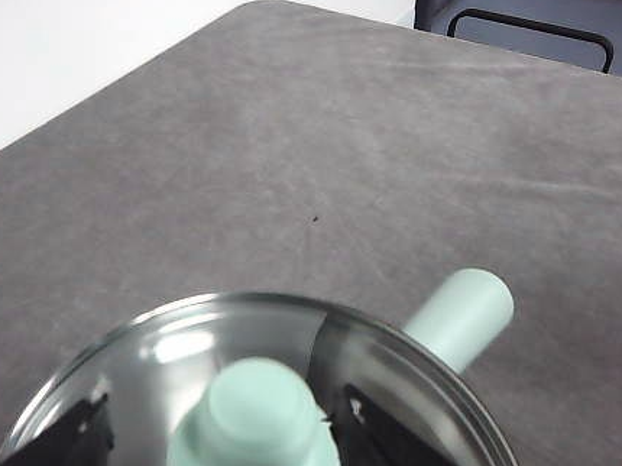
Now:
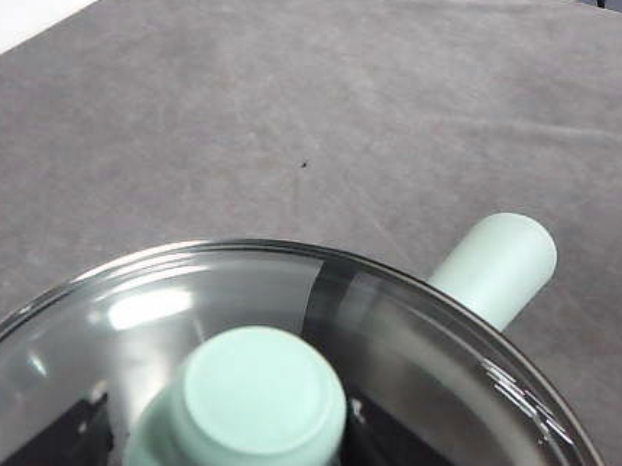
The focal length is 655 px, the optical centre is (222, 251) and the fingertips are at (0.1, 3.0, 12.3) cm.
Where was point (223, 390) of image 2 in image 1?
[234, 402]
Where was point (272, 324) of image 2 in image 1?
[271, 356]
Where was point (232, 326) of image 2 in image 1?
[246, 360]
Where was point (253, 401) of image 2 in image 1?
[254, 409]
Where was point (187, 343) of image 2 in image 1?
[212, 373]
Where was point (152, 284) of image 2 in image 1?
[186, 329]
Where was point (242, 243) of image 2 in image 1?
[256, 295]
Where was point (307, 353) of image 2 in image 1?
[292, 377]
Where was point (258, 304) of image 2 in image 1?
[271, 343]
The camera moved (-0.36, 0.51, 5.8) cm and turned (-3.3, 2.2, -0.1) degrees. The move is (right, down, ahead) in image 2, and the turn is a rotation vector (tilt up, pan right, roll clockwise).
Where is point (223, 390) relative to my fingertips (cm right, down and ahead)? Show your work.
In image 1: (234, 402)
Lens distortion: small
Corrected for the turn = (234, 402) rotated by (3.3, -2.2, 0.1) degrees = (209, 363)
Parallax in y = 363 - 390 = -27 px
Pixels from centre = 363 - 251 = 112 px
Depth = (focal length * move down - pixels from centre * move ahead) / parallax = (655 * 0.51 - 112 * 5.8) / (-27) = (334.05 - 649.6) / (-27) = -315.55 / (-27) = 11.7 cm
Right of the camera = (x - centre x) * depth / focal length = (223 - 222) * 11.7 / 655 = 0.0 cm
Down from the camera = (y - centre y) * depth / focal length = (390 - 251) * 11.7 / 655 = 2.5 cm
From the fingertips = (right, down, depth) - fingertips = (0.0, 2.5, 11.7) - (0.1, 3.0, 12.3) = (-0.1, -0.5, -0.6) cm
Between the fingers? yes
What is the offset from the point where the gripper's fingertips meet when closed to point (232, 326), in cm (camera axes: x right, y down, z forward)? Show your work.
In image 1: (246, 360)
Lens distortion: small
Corrected for the turn = (246, 360) rotated by (3.3, -2.2, 0.1) degrees = (221, 322)
Parallax in x = 221 - 232 = -11 px
Pixels from centre = 221 - 222 = -1 px
Depth = (focal length * move right - pixels from centre * move ahead) / parallax = (655 * (-0.36) - (-1) * 5.8) / (-11) = (-235.8 - (-5.8)) / (-11) = -230 / (-11) = 20.9 cm
Right of the camera = (x - centre x) * depth / focal length = (232 - 222) * 20.9 / 655 = 0.3 cm
Down from the camera = (y - centre y) * depth / focal length = (326 - 251) * 20.9 / 655 = 2.4 cm
From the fingertips = (right, down, depth) - fingertips = (0.3, 2.4, 20.9) - (0.1, 3.0, 12.3) = (0.2, -0.6, 8.6) cm
Between the fingers? no
